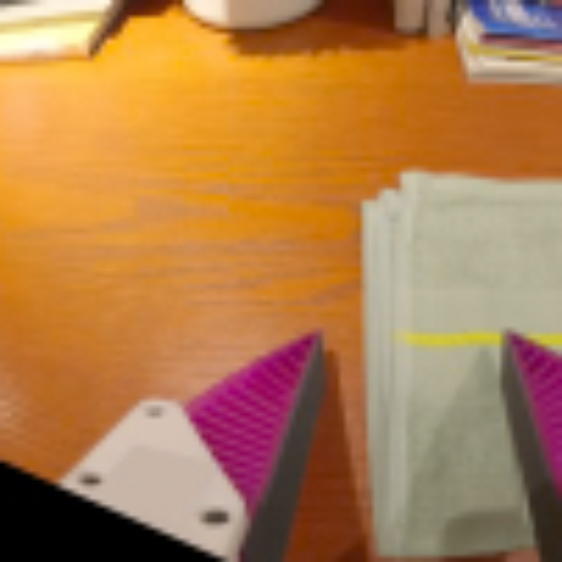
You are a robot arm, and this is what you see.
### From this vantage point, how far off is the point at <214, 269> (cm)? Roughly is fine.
25cm

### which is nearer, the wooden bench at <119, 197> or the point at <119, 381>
The point at <119, 381>

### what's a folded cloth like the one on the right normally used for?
drying or wiping things

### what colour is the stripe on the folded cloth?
bright yellow

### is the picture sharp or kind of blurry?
kind of blurry

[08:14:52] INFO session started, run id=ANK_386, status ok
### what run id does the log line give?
the run id in the log is ANK_386.

